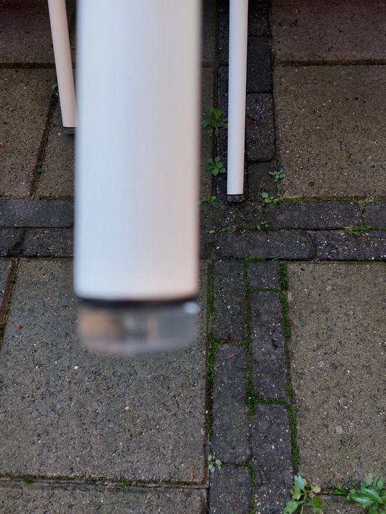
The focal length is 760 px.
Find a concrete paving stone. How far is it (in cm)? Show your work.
Pixel: (230, 406)
Opposite edges: (230, 345), (231, 462)
Apparent span = √((231 − 230)² + (462 − 345)²) = 117 px
Actual span ≈ 20.4 cm
Distance = focal length × actual span ÷ apparent span = 760 × 20.4 ÷ 117 = 132.5 cm
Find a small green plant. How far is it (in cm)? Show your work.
Pixel: (303, 497)
Opposite edges: (292, 487), (322, 513)
Apparent span = √((322 − 292)² + (513 − 487)²) = 40 px
Actual span ≈ 6.5 cm
Distance = focal length × actual span ÷ apparent span = 760 × 6.5 ÷ 40 = 123.5 cm
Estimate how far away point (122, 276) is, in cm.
115.5
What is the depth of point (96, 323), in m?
1.41
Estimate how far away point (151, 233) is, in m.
1.13
